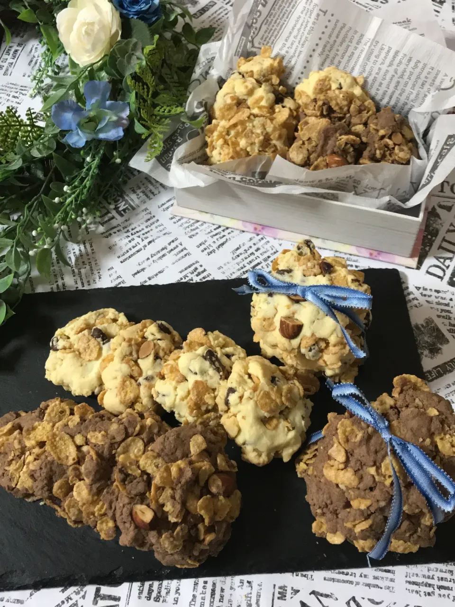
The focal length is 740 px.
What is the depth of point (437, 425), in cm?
32.4
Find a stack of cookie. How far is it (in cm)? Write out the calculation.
Location: (309, 112)
Endpoints: (213, 106), (413, 135)
Size in the image = sqrt((413 - 213)**2 + (135 - 106)**2) = 202 px
Actual size ~ 11.6 cm
Distance = focal length * actual size / size in the image = 740 * 11.6 / 202 = 42.5 cm
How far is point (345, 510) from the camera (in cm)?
32.8
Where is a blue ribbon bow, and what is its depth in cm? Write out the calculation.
Location: (318, 298)
Endpoints: (248, 274), (362, 323)
Size in the image = sqrt((362 - 248)**2 + (323 - 274)**2) = 124 px
Actual size ~ 5.9 cm
Distance = focal length * actual size / size in the image = 740 * 5.9 / 124 = 35.2 cm
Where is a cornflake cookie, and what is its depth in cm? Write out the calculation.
Location: (305, 318)
Endpoints: (296, 244), (333, 381)
Size in the image = sqrt((333 - 296)**2 + (381 - 244)**2) = 142 px
Actual size ~ 6.8 cm
Distance = focal length * actual size / size in the image = 740 * 6.8 / 142 = 35.4 cm
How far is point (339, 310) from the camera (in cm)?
35.0
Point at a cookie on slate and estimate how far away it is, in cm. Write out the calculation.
Location: (179, 497)
Endpoints: (155, 555), (216, 419)
Size in the image = sqrt((216 - 155)**2 + (555 - 419)**2) = 149 px
Actual size ~ 6.6 cm
Distance = focal length * actual size / size in the image = 740 * 6.6 / 149 = 32.8 cm
